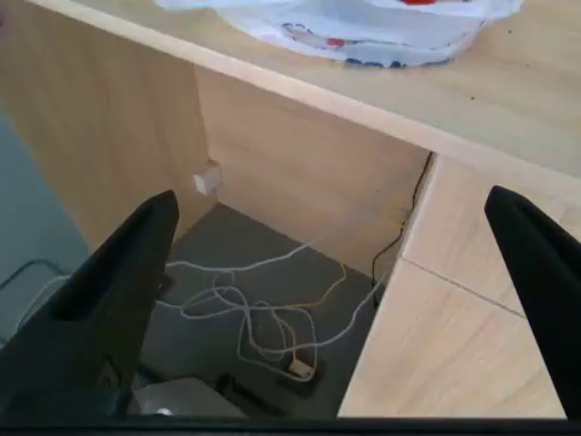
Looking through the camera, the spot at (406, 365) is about 54 centimetres away.
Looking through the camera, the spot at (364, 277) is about 126 centimetres away.
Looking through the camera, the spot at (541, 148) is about 27 centimetres away.
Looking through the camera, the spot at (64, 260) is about 132 centimetres away.
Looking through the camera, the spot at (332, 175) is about 108 centimetres away.
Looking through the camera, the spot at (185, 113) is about 115 centimetres away.
